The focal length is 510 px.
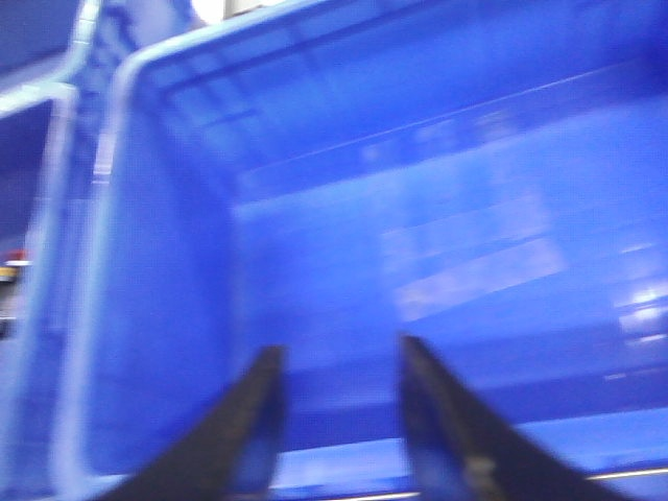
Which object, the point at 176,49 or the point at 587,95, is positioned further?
the point at 587,95

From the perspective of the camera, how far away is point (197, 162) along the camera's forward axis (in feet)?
1.542

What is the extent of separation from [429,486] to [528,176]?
0.382 meters

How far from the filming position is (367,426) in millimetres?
388

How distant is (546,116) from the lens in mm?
444

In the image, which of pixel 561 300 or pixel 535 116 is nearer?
pixel 561 300

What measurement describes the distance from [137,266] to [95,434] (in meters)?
0.111

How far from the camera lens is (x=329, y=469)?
0.253m

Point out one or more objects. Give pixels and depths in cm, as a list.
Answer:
- box (438, 219): 44.6 cm

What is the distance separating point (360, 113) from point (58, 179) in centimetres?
25.3

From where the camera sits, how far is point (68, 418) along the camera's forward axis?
0.279 metres

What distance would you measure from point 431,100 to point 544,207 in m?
0.135

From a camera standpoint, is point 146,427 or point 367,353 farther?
point 367,353

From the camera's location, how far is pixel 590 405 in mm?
349

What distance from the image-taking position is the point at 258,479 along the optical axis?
0.279 feet

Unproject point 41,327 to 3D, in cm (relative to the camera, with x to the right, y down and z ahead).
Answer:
(-18.3, 5.6, 32.7)

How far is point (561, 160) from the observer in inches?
16.69

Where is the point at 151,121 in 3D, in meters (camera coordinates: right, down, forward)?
(-0.144, -0.094, 0.416)
